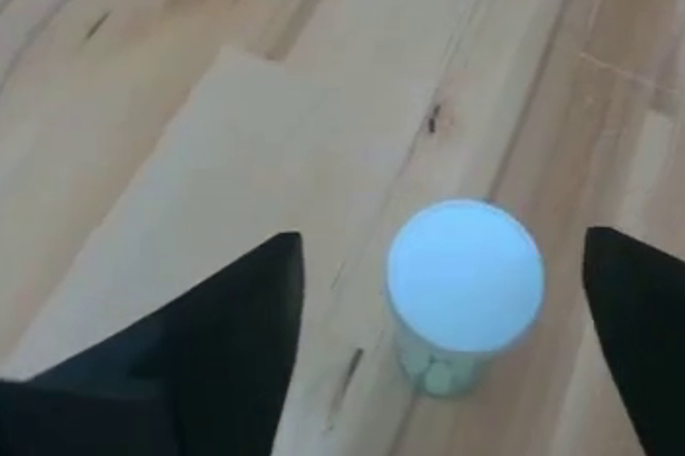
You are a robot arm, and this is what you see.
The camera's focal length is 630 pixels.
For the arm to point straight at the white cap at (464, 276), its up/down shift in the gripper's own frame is 0.1 centimeters down.
